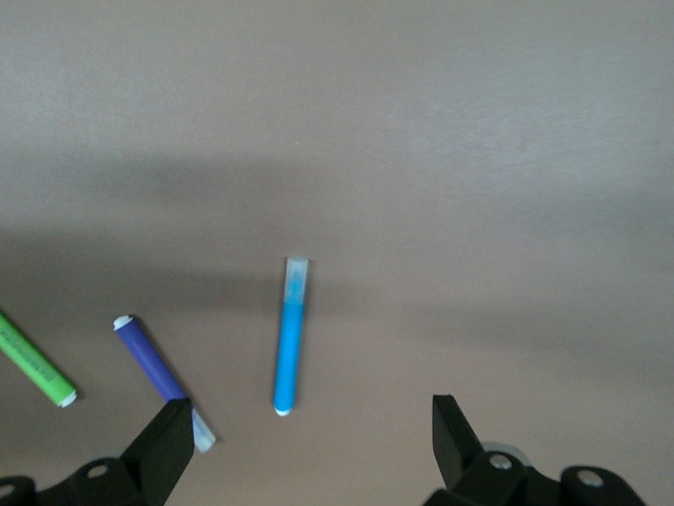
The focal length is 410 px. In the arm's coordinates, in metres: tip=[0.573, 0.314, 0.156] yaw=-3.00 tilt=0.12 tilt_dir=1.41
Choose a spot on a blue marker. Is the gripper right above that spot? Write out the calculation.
Blue marker: pixel (292, 337)
Spot straight below the gripper: (330, 285)
Gap right in the image ≈ -0.031 m
Gap up in the image ≈ -0.040 m
Image right, in the arm's axes = (cos(yaw), sin(yaw)) = (cos(-3.00), sin(-3.00)) = (-0.990, -0.141)
Image up, in the arm's axes = (-sin(yaw), cos(yaw)) = (0.141, -0.990)
Move = gap right · image right + gap up · image up = -0.031 · (-0.990, -0.141) + (-0.040) · (0.141, -0.990) = (0.025, 0.044) m
Goal = tip + move = (0.573, 0.314) + (0.025, 0.044) = (0.598, 0.358) m
Distance to move = √(0.025² + 0.044²) = 0.051 m
Lined up (within 0.02 m)? 0.051 ≥ 0.02, so no
